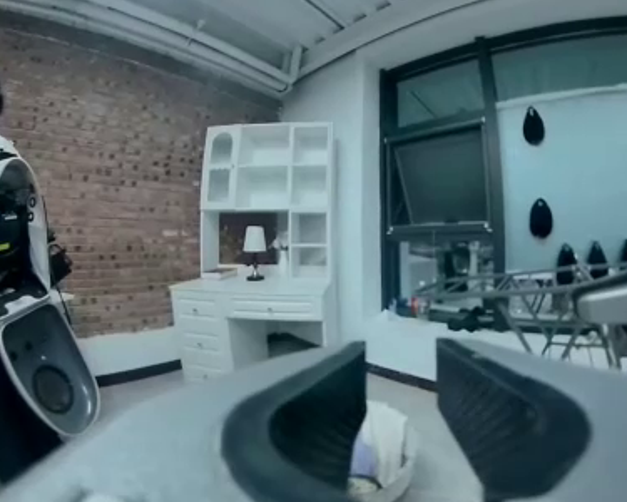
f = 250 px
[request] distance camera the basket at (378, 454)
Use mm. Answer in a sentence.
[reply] From the viewpoint of this photo, the basket at (378, 454) is 809 millimeters away.
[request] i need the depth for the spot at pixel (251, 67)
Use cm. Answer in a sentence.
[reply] The distance from the camera to the spot at pixel (251, 67) is 197.0 centimeters.
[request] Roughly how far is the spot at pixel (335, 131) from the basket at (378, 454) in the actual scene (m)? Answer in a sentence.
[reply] Going straight from the spot at pixel (335, 131) to the basket at (378, 454) covers 2.136 meters.
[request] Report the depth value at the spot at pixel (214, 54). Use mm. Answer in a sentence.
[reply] The distance between the lens and the spot at pixel (214, 54) is 1783 millimeters.
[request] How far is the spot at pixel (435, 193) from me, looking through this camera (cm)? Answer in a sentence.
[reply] The z-distance from the camera to the spot at pixel (435, 193) is 185.2 centimeters.
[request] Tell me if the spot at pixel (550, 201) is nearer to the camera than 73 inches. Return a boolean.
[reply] true
